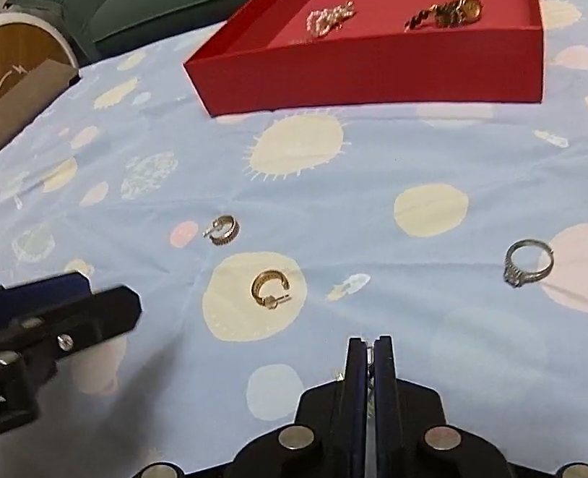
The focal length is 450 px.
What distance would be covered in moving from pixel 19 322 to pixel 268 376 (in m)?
0.099

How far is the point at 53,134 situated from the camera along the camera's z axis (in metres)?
0.477

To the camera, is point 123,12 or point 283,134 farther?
point 123,12

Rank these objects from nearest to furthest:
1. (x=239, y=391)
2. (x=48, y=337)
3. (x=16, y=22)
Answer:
(x=48, y=337)
(x=239, y=391)
(x=16, y=22)

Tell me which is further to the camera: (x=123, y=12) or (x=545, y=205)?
(x=123, y=12)

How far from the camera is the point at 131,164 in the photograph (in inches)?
13.28

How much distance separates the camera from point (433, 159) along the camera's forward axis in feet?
0.718

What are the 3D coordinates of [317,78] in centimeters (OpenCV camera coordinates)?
(1.3, -10.1, 26.8)

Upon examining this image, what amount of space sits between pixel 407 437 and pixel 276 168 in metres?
0.199

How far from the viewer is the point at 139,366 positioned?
20.0 centimetres

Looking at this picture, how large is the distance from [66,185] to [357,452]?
370 mm

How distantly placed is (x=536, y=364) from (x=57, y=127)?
0.549 metres

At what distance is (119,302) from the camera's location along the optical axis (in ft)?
0.518

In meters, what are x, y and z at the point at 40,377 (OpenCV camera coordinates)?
(-0.079, 0.041, 0.115)

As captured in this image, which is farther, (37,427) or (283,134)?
(283,134)

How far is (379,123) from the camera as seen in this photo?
253mm

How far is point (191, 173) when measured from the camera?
0.291m

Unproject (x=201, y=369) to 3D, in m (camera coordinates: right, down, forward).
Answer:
(-0.042, 0.057, 0.188)

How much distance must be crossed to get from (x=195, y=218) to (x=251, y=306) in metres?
0.082

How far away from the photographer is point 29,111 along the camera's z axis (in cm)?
57.3

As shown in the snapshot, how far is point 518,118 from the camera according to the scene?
21.5cm

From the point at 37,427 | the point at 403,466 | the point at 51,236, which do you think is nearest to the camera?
the point at 403,466

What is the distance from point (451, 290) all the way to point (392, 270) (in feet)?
0.089
